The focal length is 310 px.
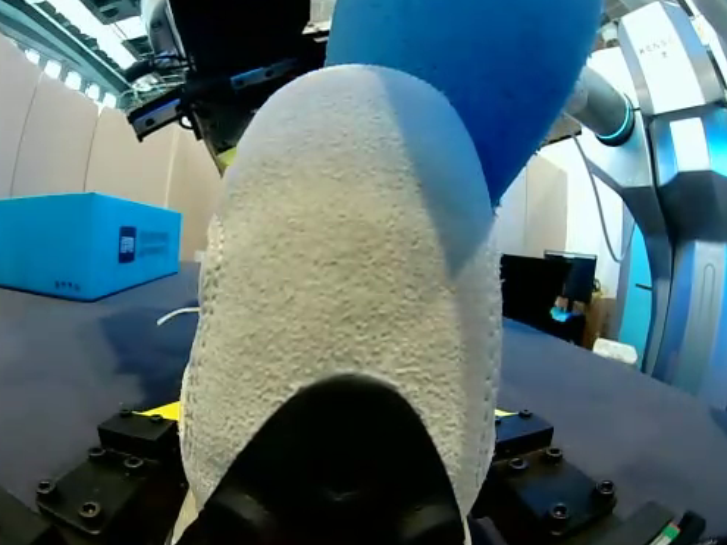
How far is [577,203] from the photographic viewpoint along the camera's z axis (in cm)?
260.5

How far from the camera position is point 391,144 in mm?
51

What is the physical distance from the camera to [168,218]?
1.742 feet

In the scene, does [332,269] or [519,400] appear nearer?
[332,269]

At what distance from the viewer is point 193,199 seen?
2255mm

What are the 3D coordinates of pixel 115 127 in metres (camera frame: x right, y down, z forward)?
(-1.902, -1.180, 1.656)

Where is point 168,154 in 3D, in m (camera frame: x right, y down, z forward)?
(-1.635, -1.027, 2.133)

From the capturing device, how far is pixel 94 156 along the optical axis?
157.7cm

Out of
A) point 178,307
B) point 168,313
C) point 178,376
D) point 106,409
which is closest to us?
point 106,409

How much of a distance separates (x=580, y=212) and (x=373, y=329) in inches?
135.67

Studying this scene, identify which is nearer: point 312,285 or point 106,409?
point 312,285

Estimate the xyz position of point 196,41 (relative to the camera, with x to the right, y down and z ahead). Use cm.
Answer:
(-7.1, -10.5, 9.5)

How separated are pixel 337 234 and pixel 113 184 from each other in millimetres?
2697

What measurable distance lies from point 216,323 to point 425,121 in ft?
0.172

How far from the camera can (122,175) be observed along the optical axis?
1.834m

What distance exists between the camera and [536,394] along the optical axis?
0.205 metres

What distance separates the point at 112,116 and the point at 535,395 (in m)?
2.828

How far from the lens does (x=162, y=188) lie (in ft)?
7.116

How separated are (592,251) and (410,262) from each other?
3.298 m

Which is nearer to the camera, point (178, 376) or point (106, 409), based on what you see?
point (106, 409)

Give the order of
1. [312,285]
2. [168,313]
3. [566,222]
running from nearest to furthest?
[312,285] < [168,313] < [566,222]

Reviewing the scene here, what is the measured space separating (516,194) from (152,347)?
267.3 cm

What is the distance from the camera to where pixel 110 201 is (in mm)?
307
